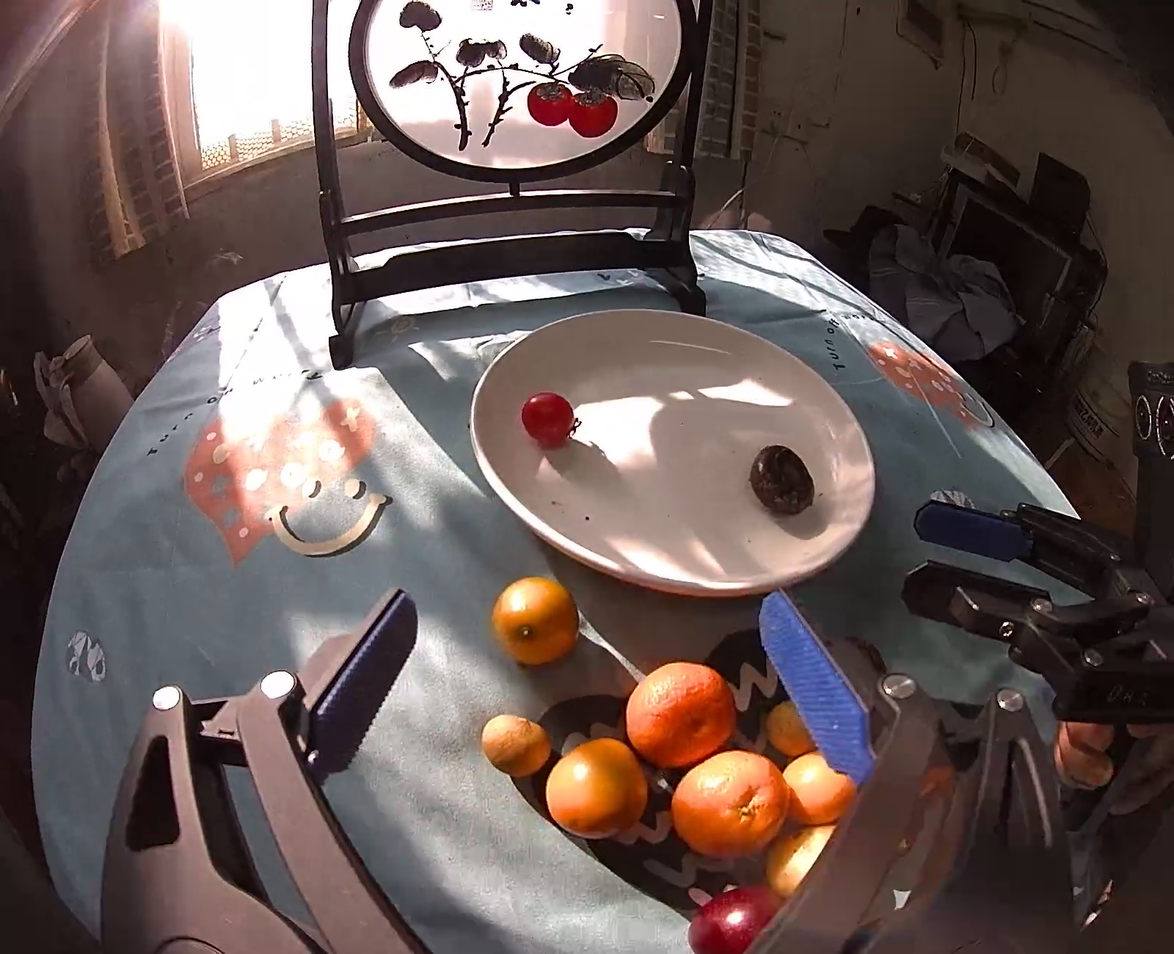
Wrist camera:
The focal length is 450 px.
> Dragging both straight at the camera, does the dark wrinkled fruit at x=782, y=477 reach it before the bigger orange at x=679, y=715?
No.
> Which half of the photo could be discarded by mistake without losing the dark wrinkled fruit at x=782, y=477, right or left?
Left.
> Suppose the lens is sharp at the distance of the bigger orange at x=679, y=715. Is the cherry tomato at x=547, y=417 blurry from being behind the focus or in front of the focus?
Behind the focus.
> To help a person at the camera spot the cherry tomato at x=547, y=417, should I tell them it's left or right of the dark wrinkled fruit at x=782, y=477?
Left.
